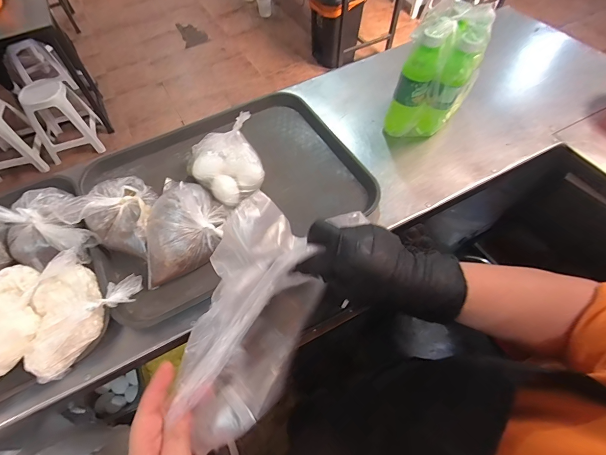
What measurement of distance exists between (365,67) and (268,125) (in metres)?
0.286

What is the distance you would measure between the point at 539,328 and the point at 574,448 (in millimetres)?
151

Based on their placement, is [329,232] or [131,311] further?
[131,311]

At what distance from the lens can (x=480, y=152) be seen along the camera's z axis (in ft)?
1.983

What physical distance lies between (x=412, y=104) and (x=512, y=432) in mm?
493

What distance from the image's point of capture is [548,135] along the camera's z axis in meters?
0.618

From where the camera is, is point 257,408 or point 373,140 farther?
point 373,140

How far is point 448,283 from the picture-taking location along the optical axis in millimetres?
317

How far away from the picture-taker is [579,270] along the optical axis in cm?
96.3

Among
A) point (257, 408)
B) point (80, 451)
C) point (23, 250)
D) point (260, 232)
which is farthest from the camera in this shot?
point (80, 451)

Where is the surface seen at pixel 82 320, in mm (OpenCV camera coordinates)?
(-273, 115, 377)

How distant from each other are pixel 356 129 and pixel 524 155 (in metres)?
0.298

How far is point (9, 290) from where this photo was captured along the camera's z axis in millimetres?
395

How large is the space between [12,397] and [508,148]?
0.857 meters

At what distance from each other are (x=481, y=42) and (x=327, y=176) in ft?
0.973

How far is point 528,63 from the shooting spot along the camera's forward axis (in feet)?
3.003

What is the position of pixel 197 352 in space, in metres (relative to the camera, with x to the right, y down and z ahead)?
(-0.102, 0.120, 0.301)

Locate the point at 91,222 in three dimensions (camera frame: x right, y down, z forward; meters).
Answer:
(-0.327, -0.008, 0.471)

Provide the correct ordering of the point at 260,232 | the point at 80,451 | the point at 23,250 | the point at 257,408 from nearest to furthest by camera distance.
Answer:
the point at 257,408
the point at 260,232
the point at 23,250
the point at 80,451

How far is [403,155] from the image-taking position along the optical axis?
0.603 meters

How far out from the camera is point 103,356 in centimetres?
41.2

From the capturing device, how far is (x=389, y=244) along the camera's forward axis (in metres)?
0.328

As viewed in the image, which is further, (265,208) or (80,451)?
(80,451)
